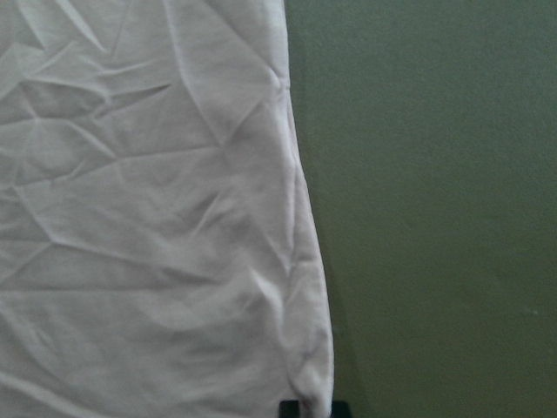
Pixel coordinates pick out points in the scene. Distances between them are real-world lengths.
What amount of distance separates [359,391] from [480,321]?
5.3 centimetres

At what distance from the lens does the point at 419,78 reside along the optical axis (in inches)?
6.26

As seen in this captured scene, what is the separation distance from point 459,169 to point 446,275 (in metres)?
0.041

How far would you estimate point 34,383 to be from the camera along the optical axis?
156mm

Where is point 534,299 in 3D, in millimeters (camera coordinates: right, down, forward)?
(96, 35, 151)

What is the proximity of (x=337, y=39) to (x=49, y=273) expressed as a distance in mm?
147

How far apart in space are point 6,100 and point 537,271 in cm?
22.0

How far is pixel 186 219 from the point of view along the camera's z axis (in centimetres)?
15.8

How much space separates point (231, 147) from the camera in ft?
0.523

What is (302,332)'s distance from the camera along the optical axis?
5.94 inches

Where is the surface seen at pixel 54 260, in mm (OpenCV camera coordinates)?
(-89, 21, 159)

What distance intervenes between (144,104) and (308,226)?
8.2 centimetres

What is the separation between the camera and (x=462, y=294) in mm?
152

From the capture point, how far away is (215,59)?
0.532ft

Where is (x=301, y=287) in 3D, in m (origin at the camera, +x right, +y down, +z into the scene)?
(0.008, 0.031, 0.153)

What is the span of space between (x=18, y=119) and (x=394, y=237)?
158mm

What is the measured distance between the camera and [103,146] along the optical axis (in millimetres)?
161

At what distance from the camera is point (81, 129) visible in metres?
0.162
